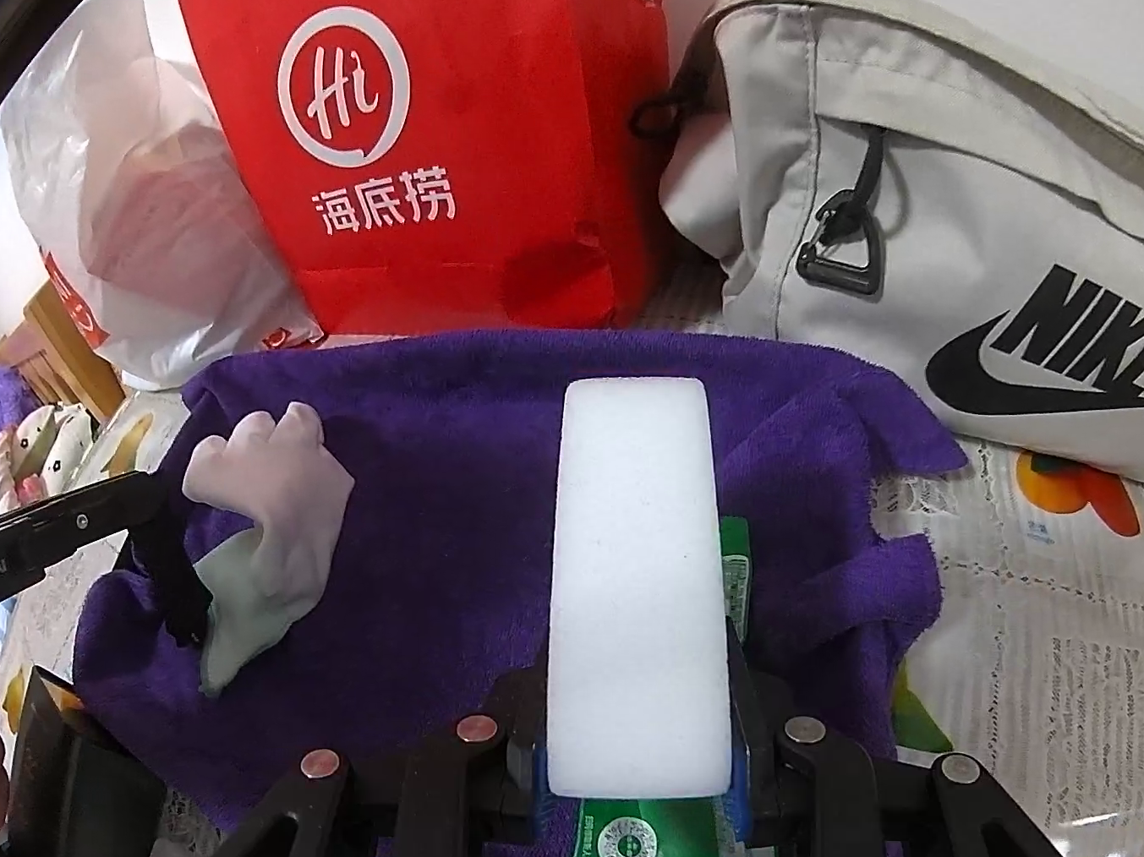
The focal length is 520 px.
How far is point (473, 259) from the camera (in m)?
0.216
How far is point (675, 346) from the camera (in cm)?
19.6
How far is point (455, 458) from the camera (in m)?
0.213
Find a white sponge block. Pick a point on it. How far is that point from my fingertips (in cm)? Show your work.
Where the fingertips would meet: at (645, 641), depth ≈ 12.9 cm
White sponge block: at (637, 703), depth ≈ 8.0 cm
Forward = object depth - fingertip depth = 8.0 - 12.9 = -4.9 cm
Right of the fingertips ≈ -0.2 cm
Down from the fingertips ≈ -0.3 cm
Distance = √(forward² + right² + down²) = √((-4.9)² + (-0.2)² + (-0.3)²) = 4.9 cm
